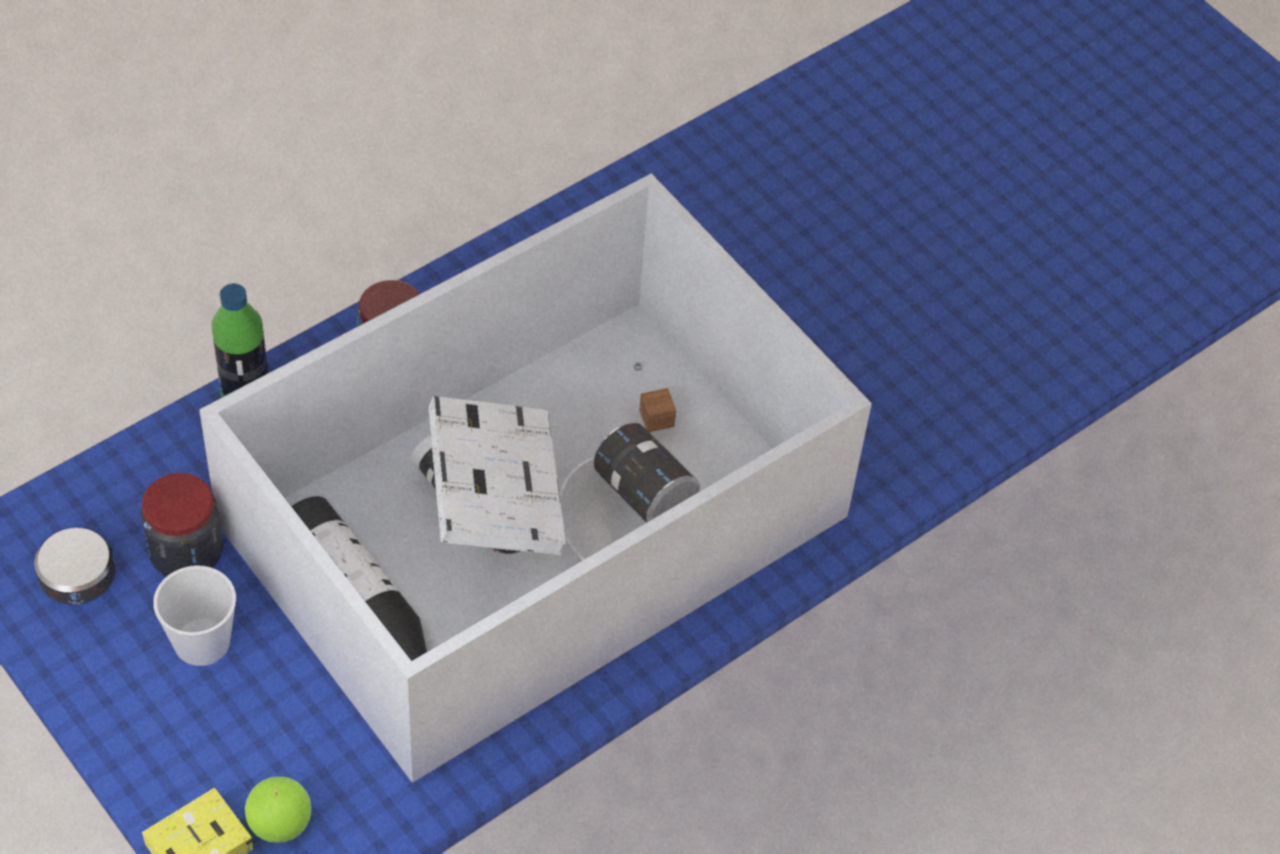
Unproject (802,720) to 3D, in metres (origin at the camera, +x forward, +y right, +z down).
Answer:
(3.400, 0.223, 0.403)

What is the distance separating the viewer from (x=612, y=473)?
9.065ft

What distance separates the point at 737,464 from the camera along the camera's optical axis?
9.498 feet

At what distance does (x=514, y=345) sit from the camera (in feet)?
9.563

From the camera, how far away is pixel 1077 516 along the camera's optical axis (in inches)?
142.67

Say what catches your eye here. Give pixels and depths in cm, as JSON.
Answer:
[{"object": "cube", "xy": [657, 410], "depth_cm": 289.3}, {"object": "cup", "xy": [196, 613], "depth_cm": 272.6}]

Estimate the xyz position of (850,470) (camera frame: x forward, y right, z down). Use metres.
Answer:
(2.777, 0.236, 0.049)

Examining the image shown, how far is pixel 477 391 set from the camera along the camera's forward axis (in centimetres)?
293.6

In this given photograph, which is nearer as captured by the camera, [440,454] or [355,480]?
[440,454]

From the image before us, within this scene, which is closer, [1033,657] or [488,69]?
[1033,657]

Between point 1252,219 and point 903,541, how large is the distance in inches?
27.29

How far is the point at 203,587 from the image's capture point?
2.697 metres

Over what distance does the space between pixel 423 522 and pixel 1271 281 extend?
1115 mm

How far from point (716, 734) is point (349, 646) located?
91.5 cm

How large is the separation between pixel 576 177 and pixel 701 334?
1.090 meters

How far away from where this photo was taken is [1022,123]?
10.640 feet

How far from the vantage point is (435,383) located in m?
2.865

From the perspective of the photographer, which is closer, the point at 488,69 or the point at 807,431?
the point at 807,431
